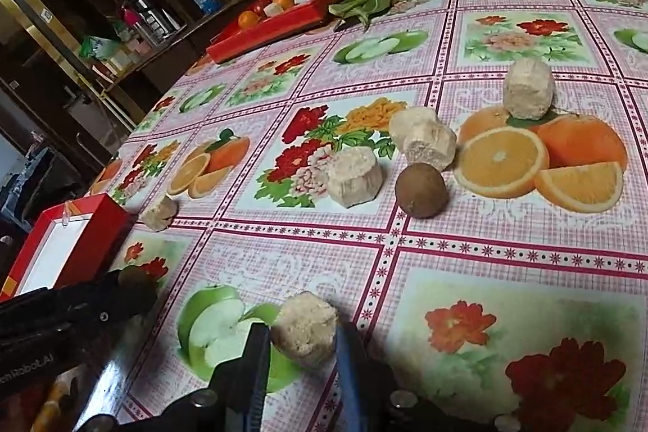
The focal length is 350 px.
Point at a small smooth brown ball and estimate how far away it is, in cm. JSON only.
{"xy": [421, 192], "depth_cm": 12.8}
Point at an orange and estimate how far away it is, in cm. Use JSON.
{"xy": [499, 164], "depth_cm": 13.3}
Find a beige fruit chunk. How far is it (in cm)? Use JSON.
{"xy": [528, 83], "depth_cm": 12.1}
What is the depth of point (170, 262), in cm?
21.7
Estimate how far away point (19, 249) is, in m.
2.475
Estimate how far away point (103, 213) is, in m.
0.256
